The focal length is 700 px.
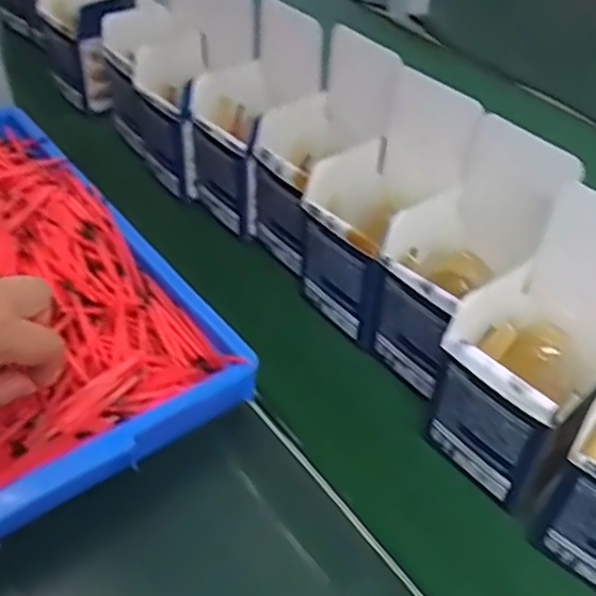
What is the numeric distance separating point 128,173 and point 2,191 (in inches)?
12.25

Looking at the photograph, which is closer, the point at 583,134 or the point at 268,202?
the point at 268,202

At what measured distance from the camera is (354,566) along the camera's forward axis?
0.411m

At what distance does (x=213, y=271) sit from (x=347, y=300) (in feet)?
1.631

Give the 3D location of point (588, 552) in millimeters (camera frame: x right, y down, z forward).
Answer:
(169, 148, 403)

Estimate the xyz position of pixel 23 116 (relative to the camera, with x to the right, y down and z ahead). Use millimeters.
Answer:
(-262, -173, 676)

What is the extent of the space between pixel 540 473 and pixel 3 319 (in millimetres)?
343

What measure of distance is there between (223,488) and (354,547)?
0.304ft

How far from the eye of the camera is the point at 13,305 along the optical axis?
42.9 centimetres

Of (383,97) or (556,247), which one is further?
(383,97)

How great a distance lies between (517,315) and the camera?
17.82 inches

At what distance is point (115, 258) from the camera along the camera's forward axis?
54.4 cm

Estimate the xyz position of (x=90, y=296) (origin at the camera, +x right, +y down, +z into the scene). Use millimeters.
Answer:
(-148, -1, 502)

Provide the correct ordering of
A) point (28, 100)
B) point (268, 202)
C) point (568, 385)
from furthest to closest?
point (28, 100)
point (268, 202)
point (568, 385)

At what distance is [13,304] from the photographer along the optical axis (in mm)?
430

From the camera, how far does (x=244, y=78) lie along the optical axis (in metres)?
0.651

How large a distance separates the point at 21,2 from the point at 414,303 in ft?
2.523

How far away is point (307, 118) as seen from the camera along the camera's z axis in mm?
600

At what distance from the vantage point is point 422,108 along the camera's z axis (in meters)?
0.510

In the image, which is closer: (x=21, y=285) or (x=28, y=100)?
(x=21, y=285)

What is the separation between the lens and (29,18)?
95.4 centimetres

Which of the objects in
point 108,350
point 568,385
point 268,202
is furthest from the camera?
point 268,202

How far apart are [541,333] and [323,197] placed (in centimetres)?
19.5
